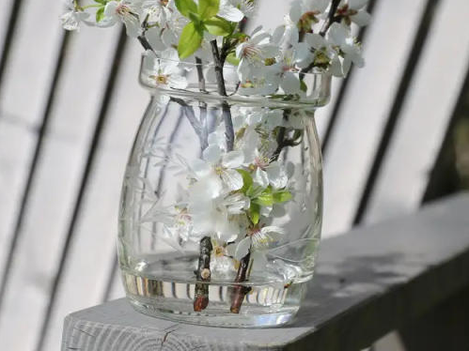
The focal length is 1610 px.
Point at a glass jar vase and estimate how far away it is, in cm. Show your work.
Position in the image: (221, 196)
Edge pixels: (213, 324), (230, 65)
Span in pixels = sqrt((230 - 213)**2 + (324 - 65)**2) = 260 px
True span ~ 11.0 cm
Depth = focal length * true span / span in pixels = 1610 * 11.0 / 260 = 68.1 cm
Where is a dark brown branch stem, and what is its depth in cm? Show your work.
Position in the image: (203, 274)
Edge pixels: (200, 311), (206, 236)
Span in pixels = sqrt((206 - 200)**2 + (311 - 236)**2) = 75 px
True span ~ 3.1 cm
Depth = focal length * true span / span in pixels = 1610 * 3.1 / 75 = 66.5 cm
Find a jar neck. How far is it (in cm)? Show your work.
Position in the image: (234, 84)
Edge pixels: (138, 75), (328, 94)
Span in pixels = sqrt((328 - 138)**2 + (94 - 75)**2) = 191 px
True span ~ 8.2 cm
Depth = focal length * true span / span in pixels = 1610 * 8.2 / 191 = 69.1 cm
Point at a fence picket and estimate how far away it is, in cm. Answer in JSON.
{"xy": [382, 68], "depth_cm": 106.6}
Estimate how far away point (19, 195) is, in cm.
112.4
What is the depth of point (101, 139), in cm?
111.3
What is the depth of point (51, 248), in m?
1.097
